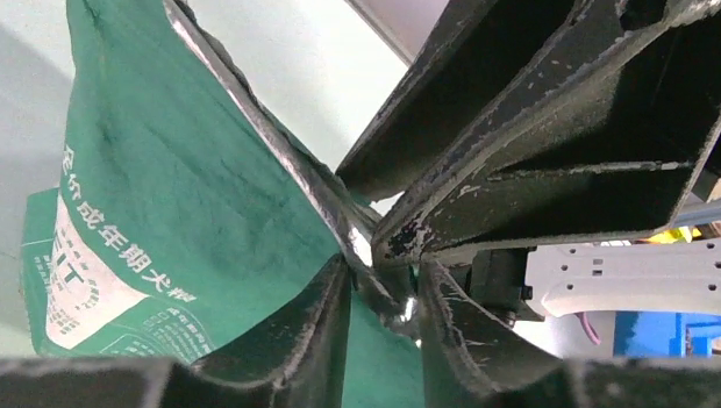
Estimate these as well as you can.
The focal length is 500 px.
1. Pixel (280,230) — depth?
I'd say 5.8 in.
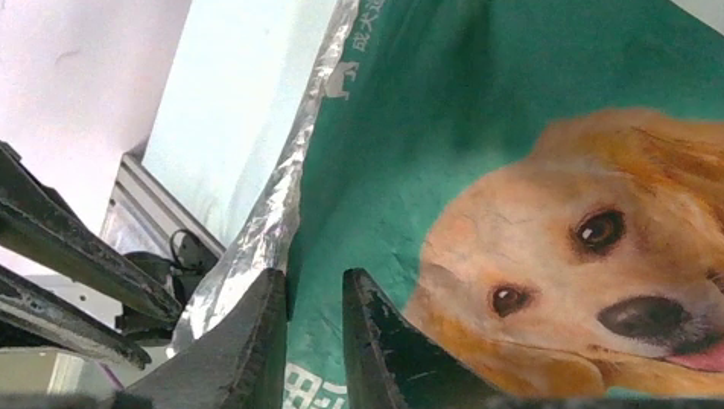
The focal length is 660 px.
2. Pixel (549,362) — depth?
I'd say 7.2 in.
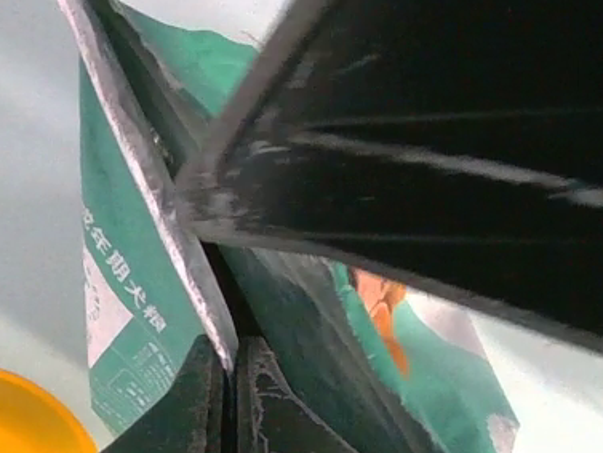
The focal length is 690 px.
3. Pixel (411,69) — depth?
I'd say 3.5 in.
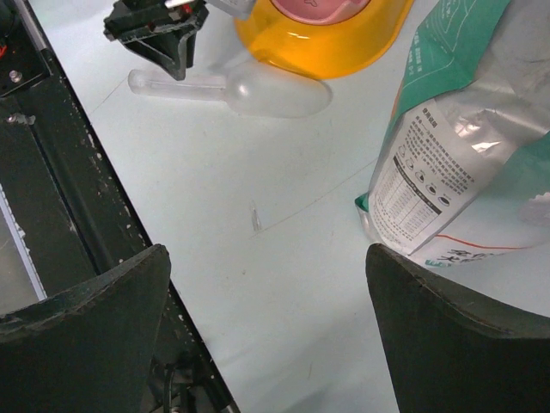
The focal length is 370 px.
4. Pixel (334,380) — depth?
I'd say 14.4 in.
